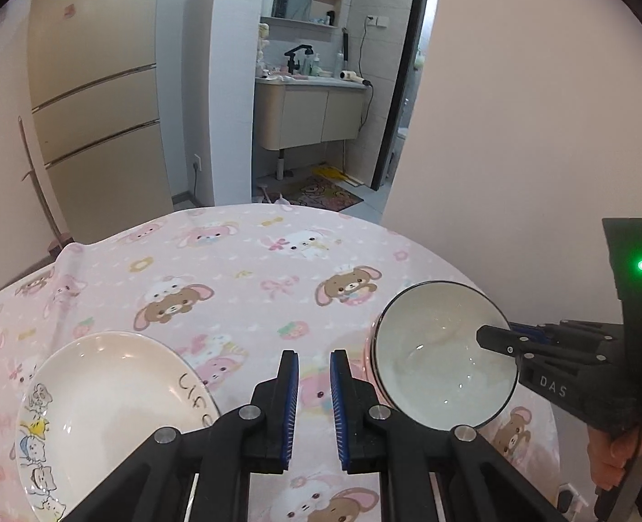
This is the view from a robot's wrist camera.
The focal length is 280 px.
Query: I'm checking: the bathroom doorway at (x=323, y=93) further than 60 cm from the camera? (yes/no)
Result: Yes
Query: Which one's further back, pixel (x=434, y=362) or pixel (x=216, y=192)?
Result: It would be pixel (x=216, y=192).
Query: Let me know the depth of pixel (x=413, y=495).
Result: Its depth is about 4.3 cm.
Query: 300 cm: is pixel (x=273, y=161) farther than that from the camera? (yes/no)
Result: No
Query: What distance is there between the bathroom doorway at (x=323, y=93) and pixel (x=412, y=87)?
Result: Straight line: 84.8 cm.
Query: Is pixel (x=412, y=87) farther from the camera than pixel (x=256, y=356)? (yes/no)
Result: Yes
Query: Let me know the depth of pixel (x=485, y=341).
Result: Maybe 18.4 cm.
